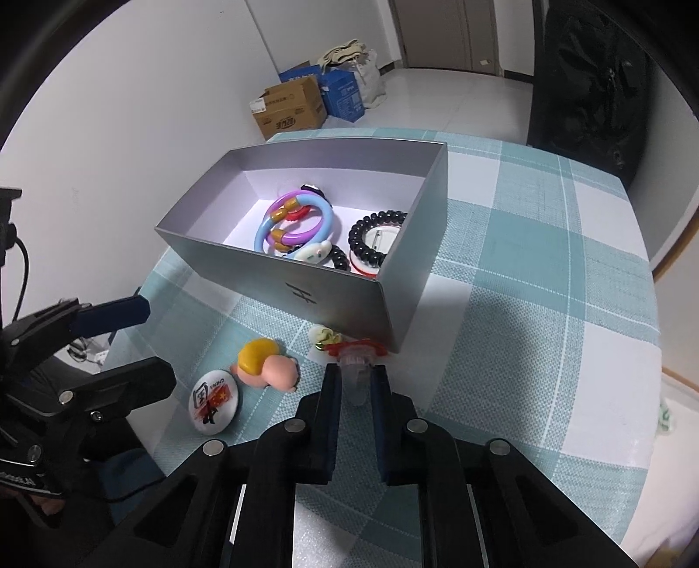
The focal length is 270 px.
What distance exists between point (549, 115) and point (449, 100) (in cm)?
128.3

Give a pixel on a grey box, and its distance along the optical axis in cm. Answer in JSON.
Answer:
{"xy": [278, 271], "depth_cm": 10.8}

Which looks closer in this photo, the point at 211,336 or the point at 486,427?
the point at 486,427

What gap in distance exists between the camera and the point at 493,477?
0.174 feet

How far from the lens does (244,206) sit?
8.85 inches

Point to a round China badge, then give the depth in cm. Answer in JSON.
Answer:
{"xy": [211, 400], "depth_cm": 13.7}

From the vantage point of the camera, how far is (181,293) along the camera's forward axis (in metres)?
0.199

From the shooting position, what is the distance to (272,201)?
0.745ft

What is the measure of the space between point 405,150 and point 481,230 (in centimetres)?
7.3

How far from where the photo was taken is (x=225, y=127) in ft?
2.788

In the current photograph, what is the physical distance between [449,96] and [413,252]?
171.2 centimetres

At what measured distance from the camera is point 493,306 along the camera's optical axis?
0.134 metres

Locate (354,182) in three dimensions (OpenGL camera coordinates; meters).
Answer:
(-0.001, 0.082, -0.171)

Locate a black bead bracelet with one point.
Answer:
(372, 235)

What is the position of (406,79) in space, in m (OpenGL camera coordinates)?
(0.365, 1.660, -1.464)

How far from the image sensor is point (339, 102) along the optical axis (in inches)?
39.83

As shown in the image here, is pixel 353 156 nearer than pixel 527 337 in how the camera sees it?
No

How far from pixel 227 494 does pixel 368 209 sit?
186 millimetres

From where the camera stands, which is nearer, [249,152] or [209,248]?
[209,248]

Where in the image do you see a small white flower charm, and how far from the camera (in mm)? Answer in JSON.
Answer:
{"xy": [322, 336], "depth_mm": 140}

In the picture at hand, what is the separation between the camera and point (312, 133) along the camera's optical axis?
0.293 metres
